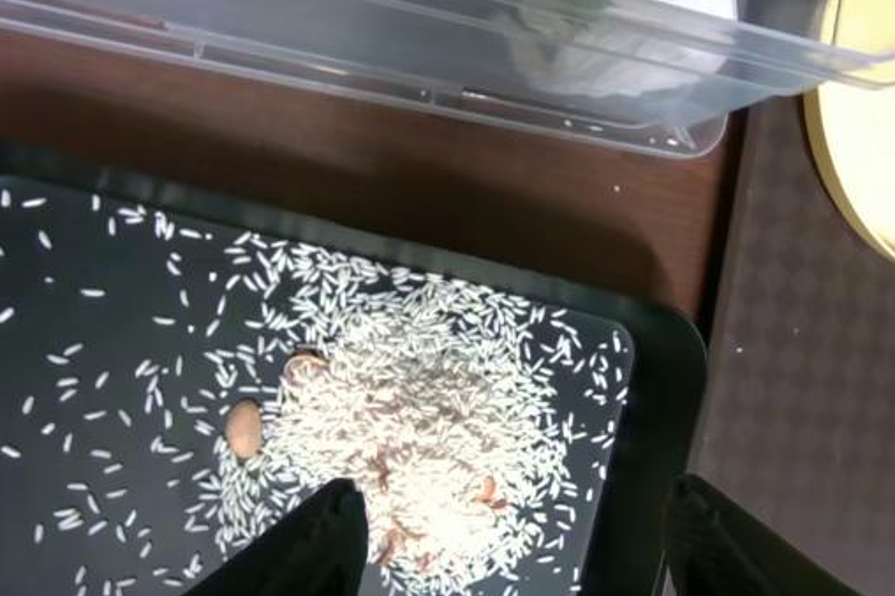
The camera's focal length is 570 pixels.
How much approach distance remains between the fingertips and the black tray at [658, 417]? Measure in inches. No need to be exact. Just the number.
5
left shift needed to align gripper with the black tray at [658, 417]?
Nope
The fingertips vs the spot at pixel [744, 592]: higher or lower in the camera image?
Higher
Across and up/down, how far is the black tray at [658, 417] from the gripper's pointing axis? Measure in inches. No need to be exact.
2 right, 3 down
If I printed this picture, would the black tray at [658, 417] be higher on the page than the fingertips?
Yep
